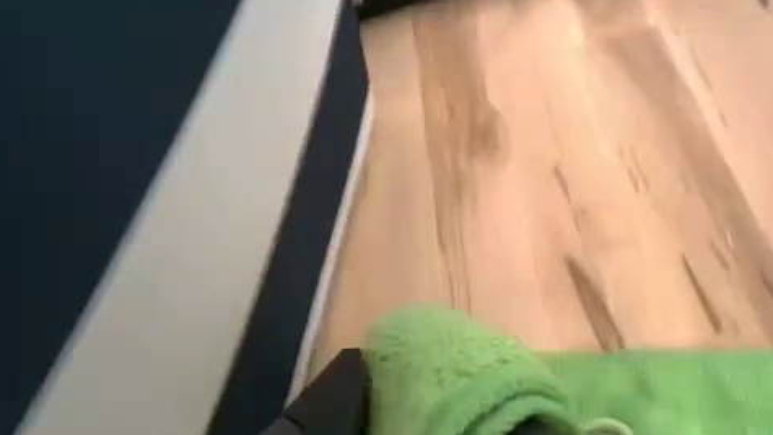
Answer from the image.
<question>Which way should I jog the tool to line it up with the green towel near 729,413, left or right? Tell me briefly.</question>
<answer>Going by the photo, right.</answer>
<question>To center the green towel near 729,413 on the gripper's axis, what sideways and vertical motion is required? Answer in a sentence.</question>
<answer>Move 13.2 cm right and 5.4 cm down.</answer>
